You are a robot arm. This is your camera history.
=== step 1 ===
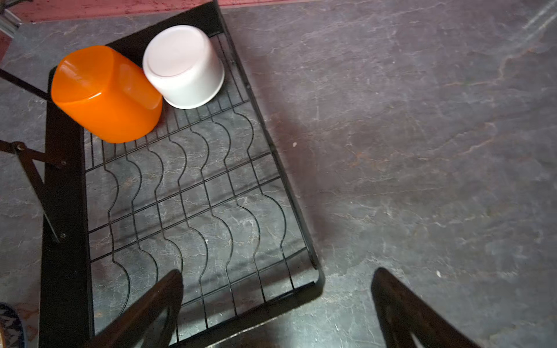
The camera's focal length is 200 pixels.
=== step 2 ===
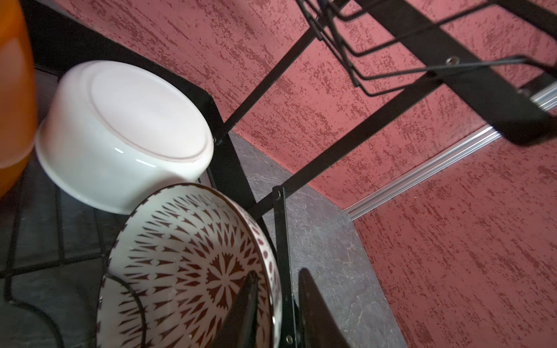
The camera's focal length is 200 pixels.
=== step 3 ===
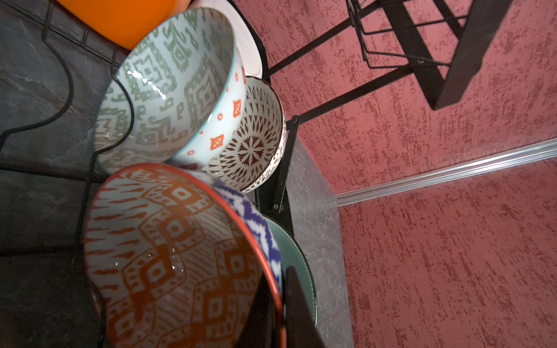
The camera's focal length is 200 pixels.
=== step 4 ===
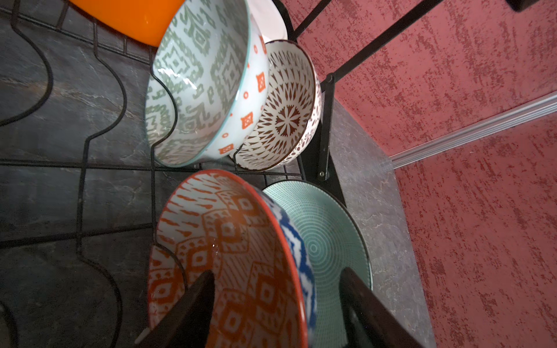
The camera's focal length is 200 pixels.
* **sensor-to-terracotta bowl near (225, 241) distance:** 147 mm
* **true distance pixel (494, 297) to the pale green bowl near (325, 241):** 580 mm
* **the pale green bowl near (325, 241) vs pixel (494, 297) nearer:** The pale green bowl near (325, 241)
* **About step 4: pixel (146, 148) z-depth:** 165 mm
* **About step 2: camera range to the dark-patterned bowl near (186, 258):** 134 mm
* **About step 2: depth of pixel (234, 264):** 128 mm
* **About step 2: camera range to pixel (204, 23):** 289 mm
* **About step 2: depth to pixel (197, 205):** 122 mm
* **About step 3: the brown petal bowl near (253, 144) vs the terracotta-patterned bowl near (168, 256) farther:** The brown petal bowl
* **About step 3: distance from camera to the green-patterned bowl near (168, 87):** 168 mm
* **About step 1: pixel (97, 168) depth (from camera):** 327 mm
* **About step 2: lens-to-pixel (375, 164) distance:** 573 mm
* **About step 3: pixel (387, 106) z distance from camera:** 505 mm
